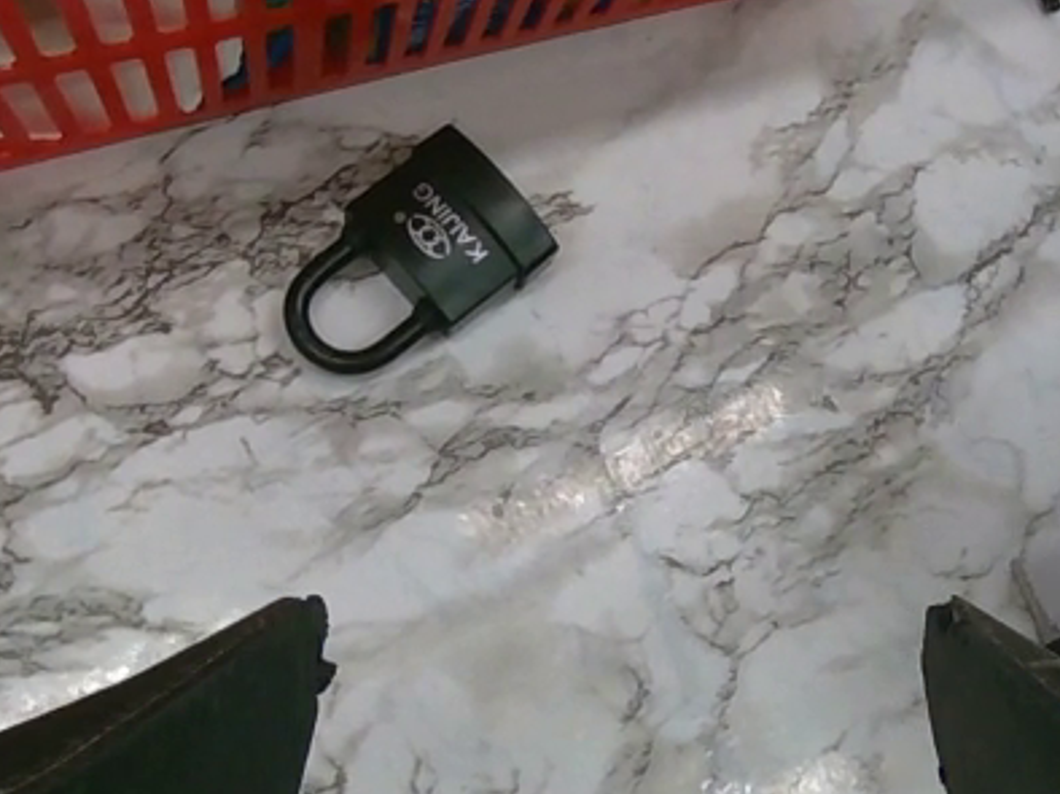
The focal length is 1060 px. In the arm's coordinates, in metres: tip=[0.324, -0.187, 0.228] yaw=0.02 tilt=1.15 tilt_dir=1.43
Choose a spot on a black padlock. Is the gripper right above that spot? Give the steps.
Black padlock: pixel (447, 227)
Going straight down, the gripper lands at: (436, 703)
Error right in the picture ≈ -0.007 m
Error up in the picture ≈ 0.151 m
Picture right, in the arm's axes = (cos(yaw), sin(yaw)) = (cos(0.02), sin(0.02)) = (1.000, 0.020)
Picture up, in the arm's axes = (-sin(yaw), cos(yaw)) = (-0.020, 1.000)
Move = error right × picture right + error up × picture up = -0.007 × (1.000, 0.020) + 0.151 × (-0.020, 1.000) = (-0.010, 0.151) m
New position = tip + move = (0.324, -0.187) + (-0.010, 0.151) = (0.314, -0.036) m
Distance to move = √((-0.010)² + 0.151²) = 0.151 m
Lined up (within 0.02 m)? 0.151 ≥ 0.02, so no
